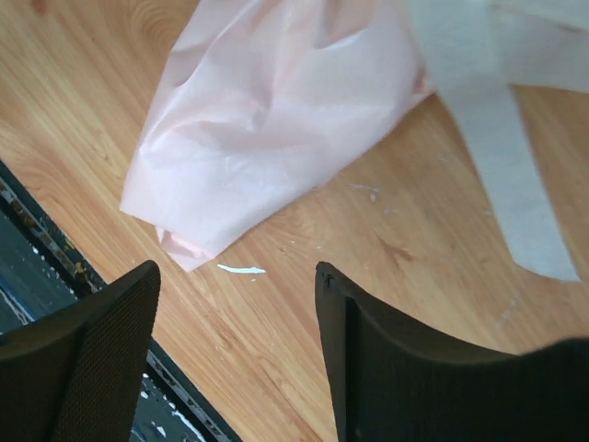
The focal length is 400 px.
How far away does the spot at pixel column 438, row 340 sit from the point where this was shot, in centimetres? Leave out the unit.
8.0

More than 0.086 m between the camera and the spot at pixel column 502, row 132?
Yep

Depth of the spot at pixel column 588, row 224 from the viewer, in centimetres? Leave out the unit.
20.9

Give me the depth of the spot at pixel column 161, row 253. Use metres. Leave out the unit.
0.275

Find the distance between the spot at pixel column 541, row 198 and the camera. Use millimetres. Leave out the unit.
209

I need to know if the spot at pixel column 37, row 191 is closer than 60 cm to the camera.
Yep

